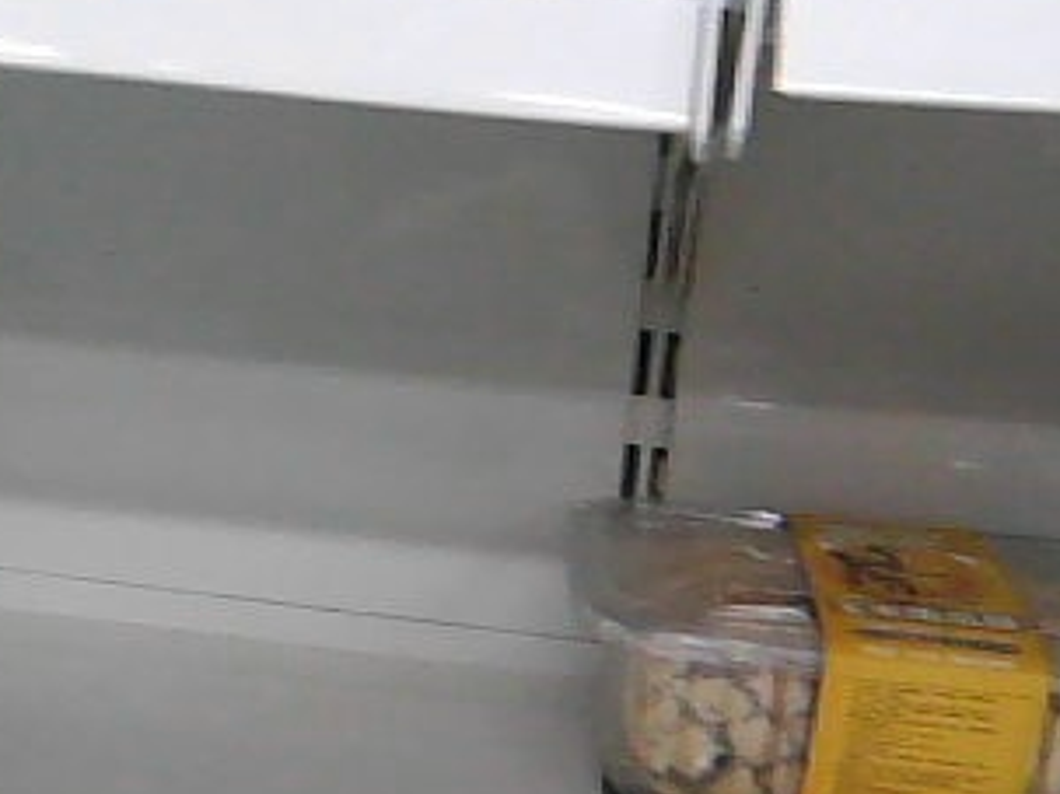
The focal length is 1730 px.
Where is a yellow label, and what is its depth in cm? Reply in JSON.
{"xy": [935, 662], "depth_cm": 56.9}
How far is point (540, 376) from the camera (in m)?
0.72
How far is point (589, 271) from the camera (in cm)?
70.7
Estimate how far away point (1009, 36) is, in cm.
32.6
